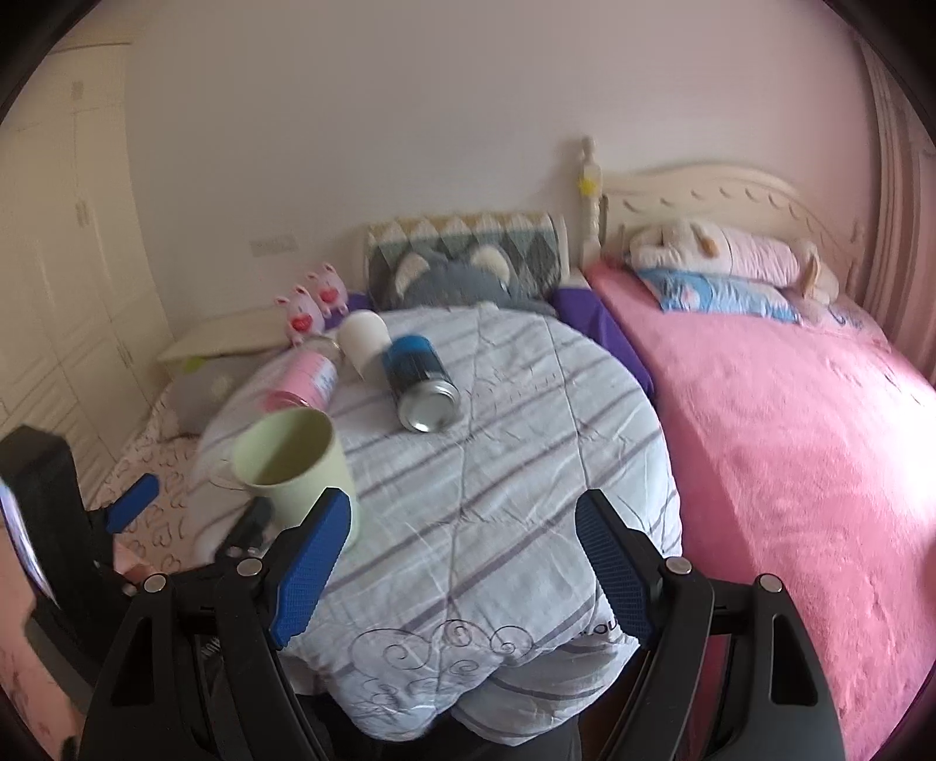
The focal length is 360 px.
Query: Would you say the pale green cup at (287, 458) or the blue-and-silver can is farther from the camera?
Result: the blue-and-silver can
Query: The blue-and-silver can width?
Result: 6 cm
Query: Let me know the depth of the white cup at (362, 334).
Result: 45 cm
